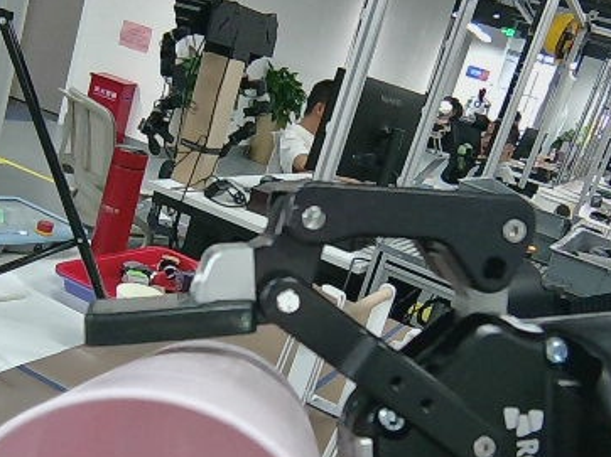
[request] Quick one: depth of the surface at (475,238)?
Options: 19 cm | 2 cm | 4 cm | 9 cm
[reply] 19 cm
[request] What's the camera depth reading for the surface at (218,297)?
Options: 49 cm | 18 cm | 11 cm | 29 cm
[reply] 18 cm
[request] What depth does the camera see the surface at (519,361) at?
Options: 19 cm | 36 cm
[reply] 19 cm
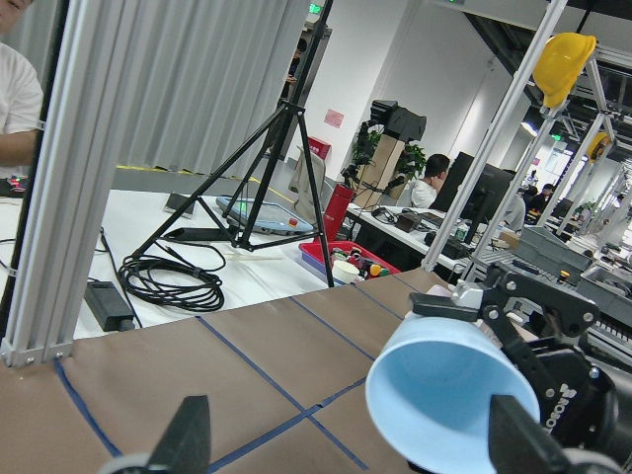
[request] Quick one: depth of the surface at (36,359)?
Options: 50 cm | 105 cm
[reply] 50 cm
[request] What's the camera depth reading for the surface at (439,377)?
Options: 7 cm | 29 cm | 3 cm | 14 cm
[reply] 29 cm
[request] What depth does the camera see the surface at (208,392) at?
Options: 58 cm | 107 cm | 196 cm
[reply] 58 cm
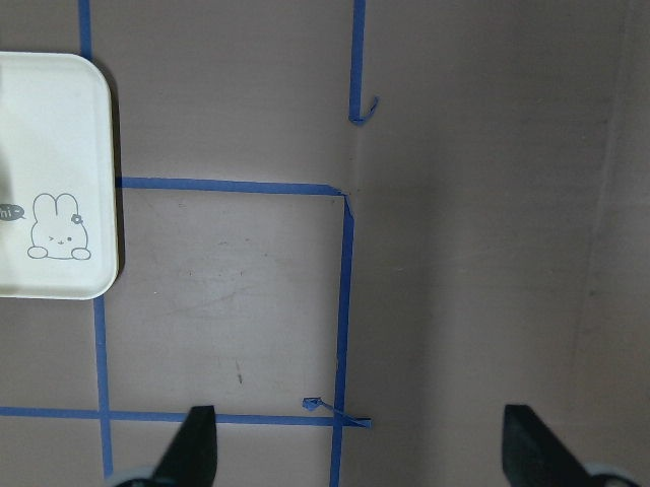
[request] Quick one: depth of the surface at (181,459)?
Options: 5 cm | 11 cm
[reply] 11 cm
[request] What's the camera depth reading for the surface at (496,447)?
Options: 50 cm | 16 cm | 34 cm | 24 cm
[reply] 50 cm
[request] What depth does the camera see the surface at (428,367) at?
Options: 78 cm | 48 cm | 125 cm | 203 cm
[reply] 48 cm
